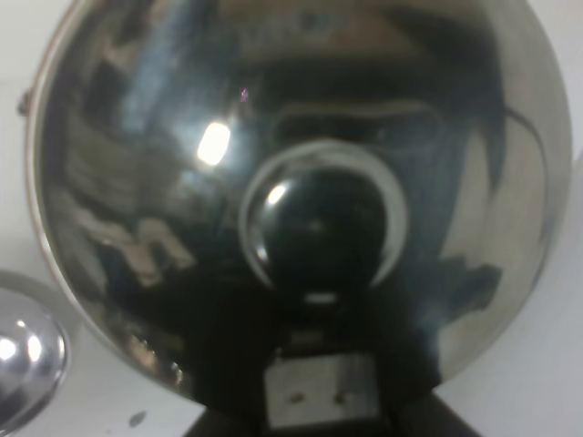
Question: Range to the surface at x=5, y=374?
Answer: approximately 22.6 cm

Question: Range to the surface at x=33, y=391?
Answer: approximately 23.8 cm

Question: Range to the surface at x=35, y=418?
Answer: approximately 25.1 cm

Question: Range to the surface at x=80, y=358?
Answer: approximately 24.6 cm

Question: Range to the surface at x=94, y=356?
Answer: approximately 24.9 cm

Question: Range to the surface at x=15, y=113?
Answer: approximately 17.7 cm

